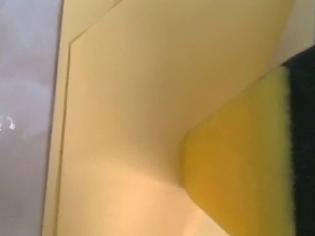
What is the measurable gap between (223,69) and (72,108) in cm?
4.9

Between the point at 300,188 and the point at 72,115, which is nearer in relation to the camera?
the point at 300,188

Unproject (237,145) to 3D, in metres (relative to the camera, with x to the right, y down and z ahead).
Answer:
(0.014, 0.005, 0.076)

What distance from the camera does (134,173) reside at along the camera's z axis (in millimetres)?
98

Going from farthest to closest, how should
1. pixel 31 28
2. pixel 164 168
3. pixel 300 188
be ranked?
pixel 164 168
pixel 31 28
pixel 300 188

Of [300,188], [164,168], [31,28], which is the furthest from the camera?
[164,168]

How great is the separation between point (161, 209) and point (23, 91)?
0.04 meters

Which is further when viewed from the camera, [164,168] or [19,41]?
[164,168]

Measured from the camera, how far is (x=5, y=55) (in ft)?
0.26

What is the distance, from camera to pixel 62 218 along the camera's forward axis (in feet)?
0.28

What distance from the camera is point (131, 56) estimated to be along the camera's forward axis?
99mm

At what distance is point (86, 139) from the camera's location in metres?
0.09

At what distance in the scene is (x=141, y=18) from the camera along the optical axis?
0.10 m

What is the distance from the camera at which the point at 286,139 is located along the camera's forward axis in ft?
0.21

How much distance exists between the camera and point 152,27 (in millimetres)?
103

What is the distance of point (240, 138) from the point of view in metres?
0.07

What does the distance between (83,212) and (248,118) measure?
0.132ft

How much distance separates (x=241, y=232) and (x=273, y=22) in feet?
0.26

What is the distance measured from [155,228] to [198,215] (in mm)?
15

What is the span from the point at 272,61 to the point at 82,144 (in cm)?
7.1

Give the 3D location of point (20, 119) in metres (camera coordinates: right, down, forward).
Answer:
(-0.027, 0.000, 0.080)

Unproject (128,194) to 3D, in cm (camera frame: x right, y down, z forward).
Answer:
(-0.7, 1.8, 9.7)

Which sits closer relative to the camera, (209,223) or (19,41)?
(19,41)
